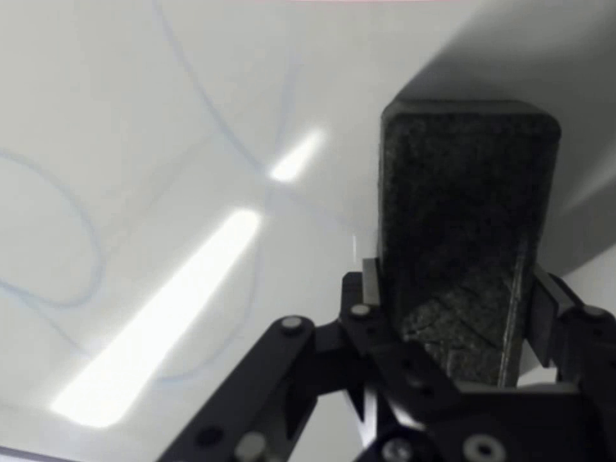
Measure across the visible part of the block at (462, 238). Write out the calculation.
Actual size ~ 4.9 cm
Endpoints: (379, 228), (537, 248)
Size in pixels = sqrt((537 - 379)**2 + (248 - 228)**2) = 159 px
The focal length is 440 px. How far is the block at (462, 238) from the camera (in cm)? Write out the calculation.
Distance = focal length * actual size / size in pixels = 440 * 4.9 / 159 = 13.6 cm
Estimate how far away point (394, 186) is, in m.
0.129
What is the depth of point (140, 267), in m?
0.178
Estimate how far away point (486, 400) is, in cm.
9.2
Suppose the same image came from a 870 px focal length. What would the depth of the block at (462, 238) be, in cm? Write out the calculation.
Distance = focal length * actual size / size in pixels = 870 * 4.9 / 159 = 26.8 cm
